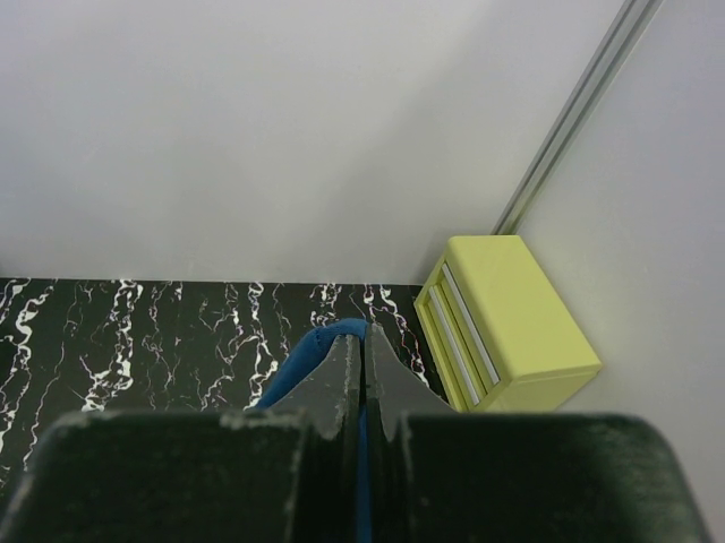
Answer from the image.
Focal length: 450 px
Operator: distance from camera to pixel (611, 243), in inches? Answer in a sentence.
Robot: In camera coordinates, pixel (611, 243) has a depth of 24.9 in.
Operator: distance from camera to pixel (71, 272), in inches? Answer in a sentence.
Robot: In camera coordinates, pixel (71, 272) has a depth of 28.8 in.
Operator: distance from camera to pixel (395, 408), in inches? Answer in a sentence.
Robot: In camera coordinates, pixel (395, 408) has a depth of 3.1 in.
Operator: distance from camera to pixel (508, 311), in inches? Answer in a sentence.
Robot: In camera coordinates, pixel (508, 311) has a depth of 26.4 in.
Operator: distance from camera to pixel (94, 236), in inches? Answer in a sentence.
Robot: In camera coordinates, pixel (94, 236) has a depth of 27.1 in.
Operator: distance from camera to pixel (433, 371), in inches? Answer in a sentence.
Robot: In camera coordinates, pixel (433, 371) has a depth of 31.4 in.
